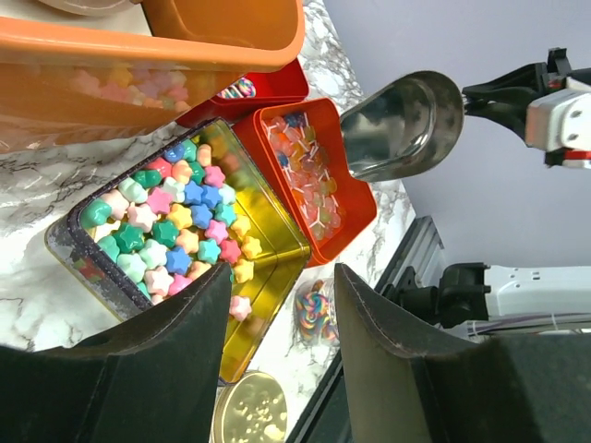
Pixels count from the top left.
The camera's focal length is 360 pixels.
1. Not the pixel distance, the real one: how far is the spot at (165,185) from the spot at (138,101)? Round it. Write numbers in words.
eleven centimetres
2. When you look at this picture and think about how far things are from the camera, which would you say is nearer, the spot at (165,185) or the spot at (138,101)?
the spot at (138,101)
3. Any idea how far the spot at (450,230) is from the spot at (73,339)? Round it. Write numbers in words.
eighty centimetres
4. Length of the straight line joining the spot at (368,281) and the spot at (507,40)? Round it. Write numbers in words.
fifty-one centimetres
5. At what distance from the camera does the spot at (507,40) appear? Round it. Write numbers in words.
sixty-five centimetres
6. For the spot at (368,281) and the spot at (73,339), which is farther from the camera?
the spot at (368,281)
7. is the spot at (64,272) nearer to camera compared to the spot at (450,230)
Yes or no?
yes
